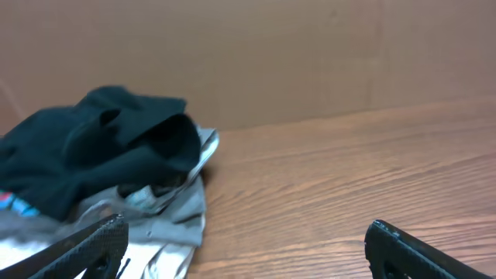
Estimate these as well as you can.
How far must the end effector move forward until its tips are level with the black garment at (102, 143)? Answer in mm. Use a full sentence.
The fingertips would draw level with the black garment at (102, 143) after a forward move of 182 millimetres.

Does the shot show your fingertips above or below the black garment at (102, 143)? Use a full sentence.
The fingertips appear below the black garment at (102, 143) in the shot.

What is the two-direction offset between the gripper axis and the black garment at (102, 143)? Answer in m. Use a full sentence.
The sideways and vertical offset from the gripper's axis to the black garment at (102, 143) is 0.166 metres left and 0.056 metres down.

